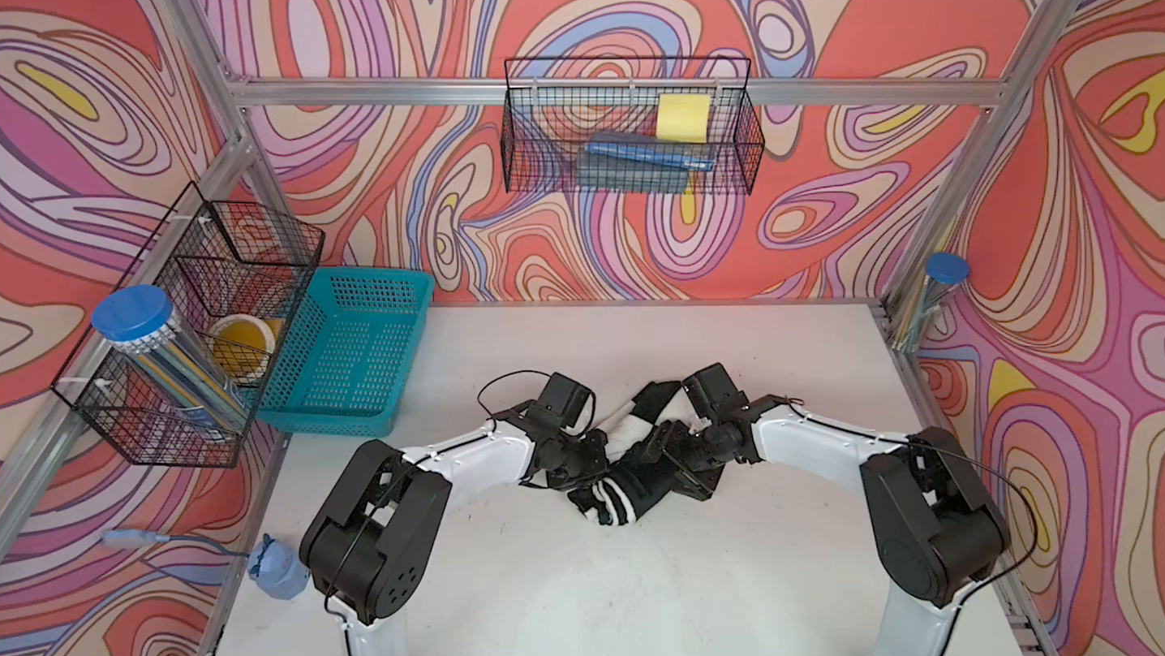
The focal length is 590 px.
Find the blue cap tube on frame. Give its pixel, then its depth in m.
(944, 273), 1.037 m
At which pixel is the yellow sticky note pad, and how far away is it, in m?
(680, 118), 0.909 m
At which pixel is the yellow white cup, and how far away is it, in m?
(242, 346), 0.715 m
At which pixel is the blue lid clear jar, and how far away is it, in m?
(137, 321), 0.574 m
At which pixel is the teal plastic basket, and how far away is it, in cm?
(343, 364), 112.9 cm
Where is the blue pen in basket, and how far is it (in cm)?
(629, 152), 89.4 cm
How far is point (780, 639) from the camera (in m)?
0.820
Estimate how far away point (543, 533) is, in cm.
92.3
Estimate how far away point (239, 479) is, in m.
0.975
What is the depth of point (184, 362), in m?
0.631
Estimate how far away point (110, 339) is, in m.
0.583
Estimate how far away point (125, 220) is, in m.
0.727
